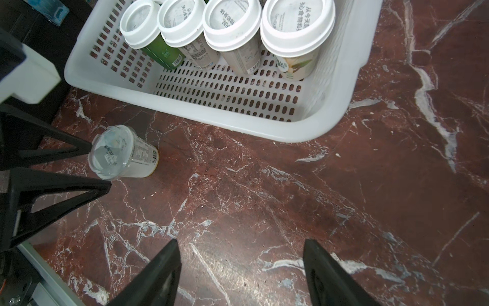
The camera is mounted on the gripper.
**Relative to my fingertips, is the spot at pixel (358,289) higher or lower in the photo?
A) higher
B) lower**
B)

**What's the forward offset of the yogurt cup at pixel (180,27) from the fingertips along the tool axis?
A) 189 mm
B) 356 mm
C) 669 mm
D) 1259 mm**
A)

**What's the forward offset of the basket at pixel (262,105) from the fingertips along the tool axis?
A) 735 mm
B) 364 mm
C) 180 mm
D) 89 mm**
C)

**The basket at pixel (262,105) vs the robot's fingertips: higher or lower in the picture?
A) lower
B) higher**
B)

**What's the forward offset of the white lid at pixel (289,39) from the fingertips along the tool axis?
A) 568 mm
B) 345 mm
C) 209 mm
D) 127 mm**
D)

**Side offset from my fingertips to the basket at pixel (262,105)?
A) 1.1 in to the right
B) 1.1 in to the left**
A)

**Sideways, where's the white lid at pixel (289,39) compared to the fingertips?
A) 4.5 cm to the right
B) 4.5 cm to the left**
A)

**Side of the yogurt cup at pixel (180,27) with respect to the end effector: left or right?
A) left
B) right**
A)

